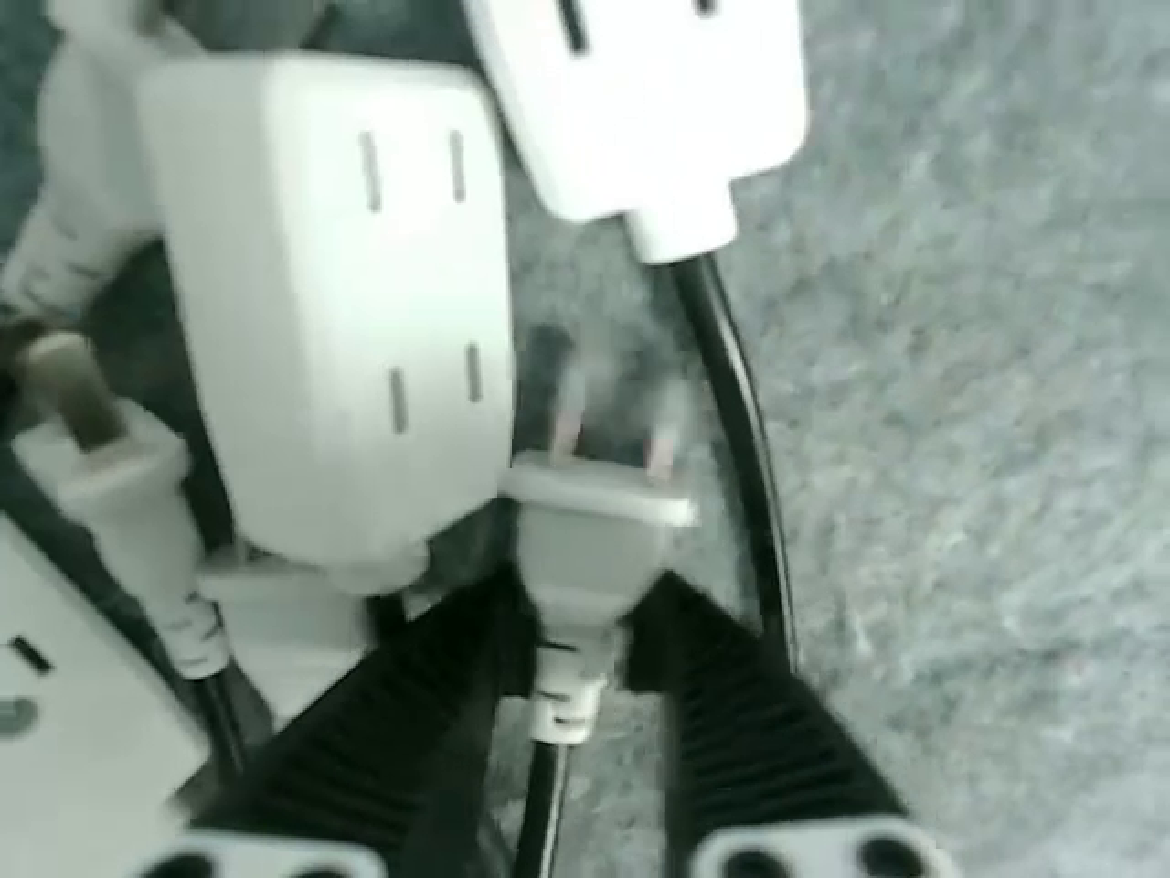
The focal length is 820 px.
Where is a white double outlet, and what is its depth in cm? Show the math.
Position in the image: (339, 311)
Edge pixels: (304, 54), (396, 550)
Size in the image = √((396 − 304)² + (550 − 54)²) = 504 px
Actual size ≈ 4.9 cm
Depth = focal length × actual size / size in the image = 820 × 4.9 / 504 = 8.0 cm
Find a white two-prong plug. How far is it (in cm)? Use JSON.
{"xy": [582, 531], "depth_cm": 10.8}
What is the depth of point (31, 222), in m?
0.10
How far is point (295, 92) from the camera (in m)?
0.07
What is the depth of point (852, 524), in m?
0.12
